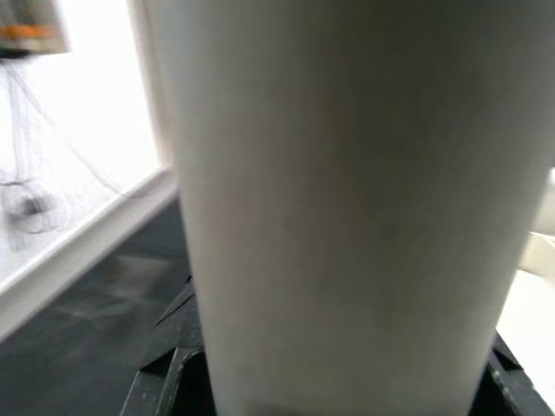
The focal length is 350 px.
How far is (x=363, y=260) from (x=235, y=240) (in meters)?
0.019

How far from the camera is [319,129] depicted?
0.042 meters

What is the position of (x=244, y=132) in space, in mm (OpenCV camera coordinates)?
(-4, -9, 45)

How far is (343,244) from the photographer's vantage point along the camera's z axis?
47 mm

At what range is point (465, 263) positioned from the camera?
4.9 cm

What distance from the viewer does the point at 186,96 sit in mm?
47

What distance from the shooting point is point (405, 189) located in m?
0.043

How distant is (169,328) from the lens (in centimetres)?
6.9

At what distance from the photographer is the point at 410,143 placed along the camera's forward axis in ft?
0.134

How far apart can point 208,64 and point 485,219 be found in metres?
0.041

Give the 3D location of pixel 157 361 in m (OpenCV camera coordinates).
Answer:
(-0.022, 0.029, 0.064)

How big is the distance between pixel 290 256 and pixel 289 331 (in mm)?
14

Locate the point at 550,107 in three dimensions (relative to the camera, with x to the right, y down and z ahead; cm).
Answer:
(3.3, -1.1, 4.1)

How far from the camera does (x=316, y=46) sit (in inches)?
1.52

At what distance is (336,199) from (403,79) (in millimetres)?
16

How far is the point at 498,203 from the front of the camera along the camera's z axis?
0.045 m

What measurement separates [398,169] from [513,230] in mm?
21
